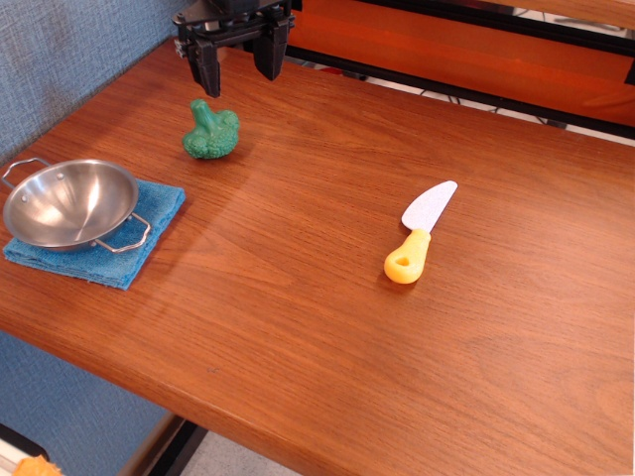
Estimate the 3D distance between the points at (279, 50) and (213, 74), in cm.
6.0
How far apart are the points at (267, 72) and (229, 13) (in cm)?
7.6
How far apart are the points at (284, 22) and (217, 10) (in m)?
0.055
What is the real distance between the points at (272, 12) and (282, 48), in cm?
2.9
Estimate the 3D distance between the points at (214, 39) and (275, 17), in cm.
5.4
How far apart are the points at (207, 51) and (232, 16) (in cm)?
3.1
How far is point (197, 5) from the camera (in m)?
0.448
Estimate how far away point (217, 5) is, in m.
0.449
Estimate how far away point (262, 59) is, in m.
0.508
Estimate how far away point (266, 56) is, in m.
0.500
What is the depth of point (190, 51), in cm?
45.0
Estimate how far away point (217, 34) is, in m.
0.458
